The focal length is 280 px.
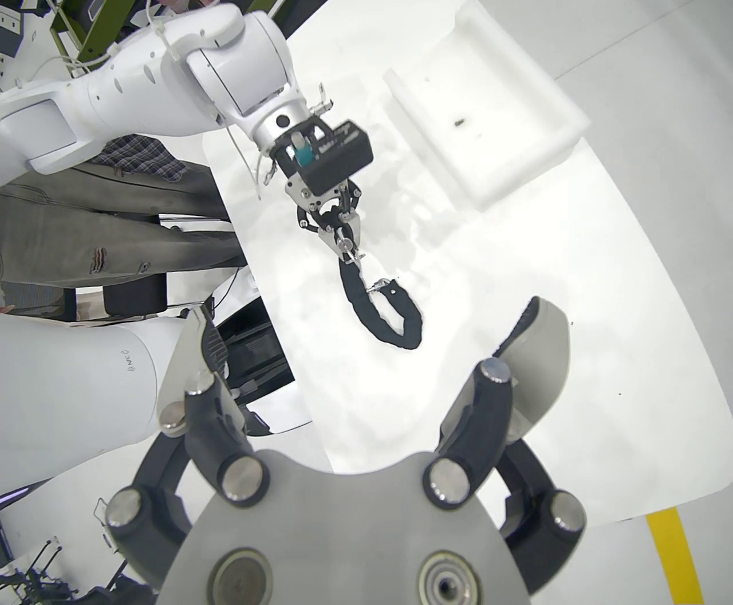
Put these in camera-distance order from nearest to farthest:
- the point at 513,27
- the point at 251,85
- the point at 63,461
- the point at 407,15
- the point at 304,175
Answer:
the point at 304,175 < the point at 251,85 < the point at 63,461 < the point at 407,15 < the point at 513,27

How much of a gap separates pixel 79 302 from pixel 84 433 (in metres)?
1.09

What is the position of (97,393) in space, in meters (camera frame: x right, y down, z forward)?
(-0.373, 0.143, 0.375)

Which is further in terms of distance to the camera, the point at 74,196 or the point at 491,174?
the point at 74,196

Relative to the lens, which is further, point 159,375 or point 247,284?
point 247,284

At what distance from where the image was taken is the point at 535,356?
8.4cm

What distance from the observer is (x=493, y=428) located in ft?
0.23

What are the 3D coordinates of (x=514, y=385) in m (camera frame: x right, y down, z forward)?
(0.050, 0.029, 0.084)

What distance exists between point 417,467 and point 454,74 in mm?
533

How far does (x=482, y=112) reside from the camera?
0.39 m

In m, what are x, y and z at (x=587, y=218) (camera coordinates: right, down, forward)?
(0.313, -0.103, 0.350)

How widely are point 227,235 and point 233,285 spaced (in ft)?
0.71

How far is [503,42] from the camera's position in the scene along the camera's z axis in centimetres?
33.7

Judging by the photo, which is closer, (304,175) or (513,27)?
(304,175)

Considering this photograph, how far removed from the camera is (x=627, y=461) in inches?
13.28

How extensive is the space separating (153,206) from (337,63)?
677 millimetres

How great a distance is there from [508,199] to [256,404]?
3.128 ft

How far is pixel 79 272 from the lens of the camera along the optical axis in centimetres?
63.4

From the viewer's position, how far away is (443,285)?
1.414ft

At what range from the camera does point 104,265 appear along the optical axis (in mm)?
669

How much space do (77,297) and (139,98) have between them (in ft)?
4.13

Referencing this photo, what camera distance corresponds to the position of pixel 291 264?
0.55 metres

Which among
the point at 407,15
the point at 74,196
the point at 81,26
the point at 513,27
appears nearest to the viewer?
the point at 407,15
